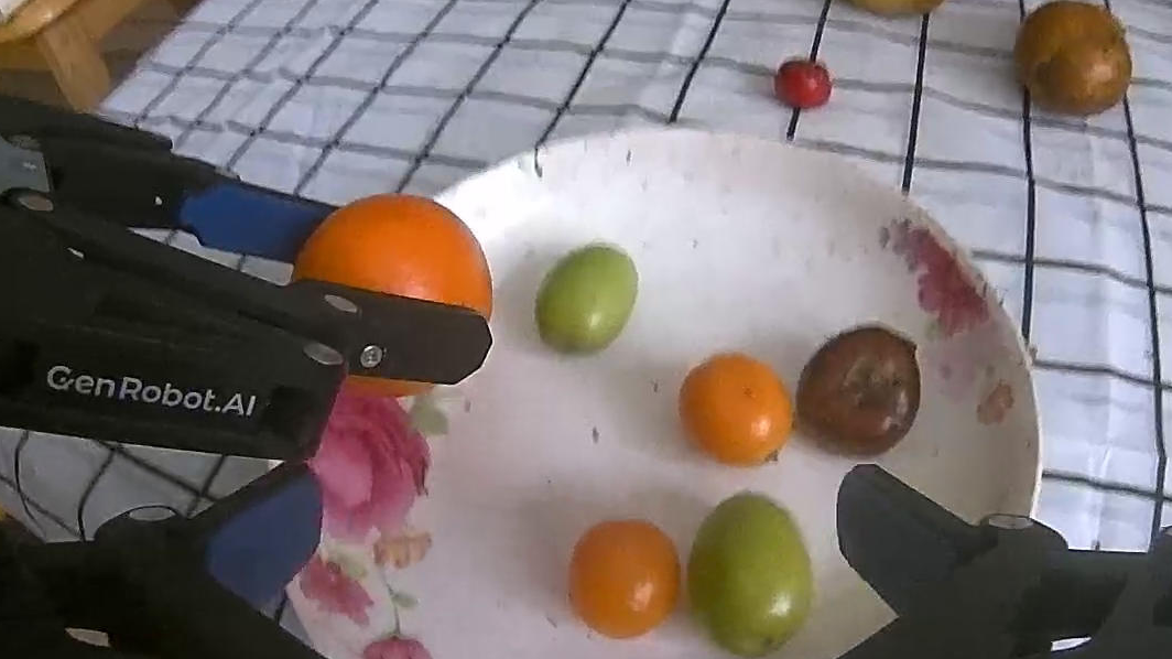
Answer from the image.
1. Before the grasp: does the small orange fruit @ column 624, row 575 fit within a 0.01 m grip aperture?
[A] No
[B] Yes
[A] No
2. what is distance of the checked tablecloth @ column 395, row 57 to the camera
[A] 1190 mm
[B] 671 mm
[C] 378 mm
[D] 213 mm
[C] 378 mm
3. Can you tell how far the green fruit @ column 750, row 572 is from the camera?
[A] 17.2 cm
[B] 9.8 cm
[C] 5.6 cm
[A] 17.2 cm
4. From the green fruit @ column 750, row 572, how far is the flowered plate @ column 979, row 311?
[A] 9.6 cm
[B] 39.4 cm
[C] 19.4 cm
[A] 9.6 cm
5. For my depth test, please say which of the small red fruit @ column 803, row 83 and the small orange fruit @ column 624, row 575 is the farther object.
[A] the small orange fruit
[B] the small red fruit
[B] the small red fruit
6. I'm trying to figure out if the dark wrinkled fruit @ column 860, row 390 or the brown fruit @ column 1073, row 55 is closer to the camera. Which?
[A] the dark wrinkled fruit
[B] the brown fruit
[A] the dark wrinkled fruit
